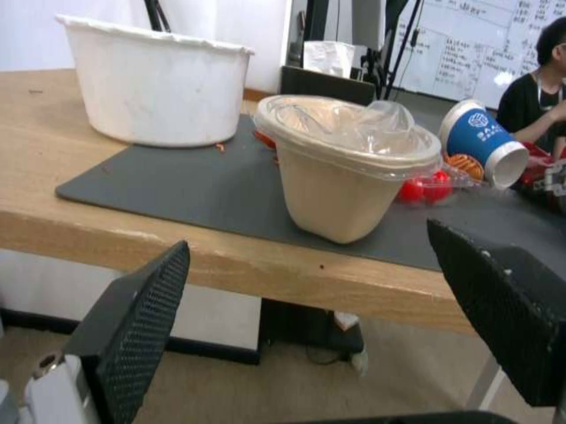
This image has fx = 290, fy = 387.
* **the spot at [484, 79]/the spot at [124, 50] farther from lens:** The spot at [484, 79].
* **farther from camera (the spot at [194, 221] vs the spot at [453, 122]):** The spot at [453, 122].
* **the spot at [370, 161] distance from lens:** 0.151 meters.
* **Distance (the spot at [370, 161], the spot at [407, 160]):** 0.026 meters.
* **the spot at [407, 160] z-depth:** 0.161 meters.
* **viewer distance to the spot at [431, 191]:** 0.305 meters.
